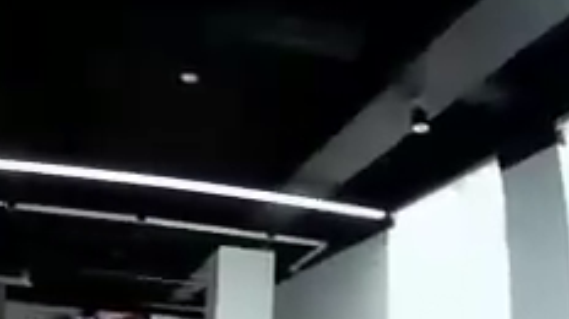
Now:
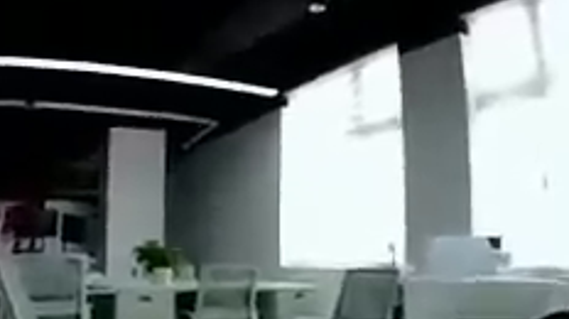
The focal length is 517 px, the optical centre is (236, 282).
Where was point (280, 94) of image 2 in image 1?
[387, 215]
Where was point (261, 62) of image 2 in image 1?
[366, 183]
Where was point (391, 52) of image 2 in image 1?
[493, 170]
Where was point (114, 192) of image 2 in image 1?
[221, 311]
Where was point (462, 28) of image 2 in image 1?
[559, 139]
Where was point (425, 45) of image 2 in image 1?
[525, 159]
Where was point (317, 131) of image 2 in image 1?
[424, 251]
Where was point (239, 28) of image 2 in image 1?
[342, 148]
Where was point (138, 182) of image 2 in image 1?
[246, 302]
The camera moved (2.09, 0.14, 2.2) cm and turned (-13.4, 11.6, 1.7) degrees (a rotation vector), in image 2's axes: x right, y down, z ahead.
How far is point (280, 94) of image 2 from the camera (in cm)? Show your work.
In image 1: (387, 215)
Lens distortion: too large to triangulate
Estimated depth ~ 497.9 cm
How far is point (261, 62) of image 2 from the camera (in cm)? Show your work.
In image 1: (366, 183)
Lens distortion: too large to triangulate
Estimated depth ~ 435.0 cm
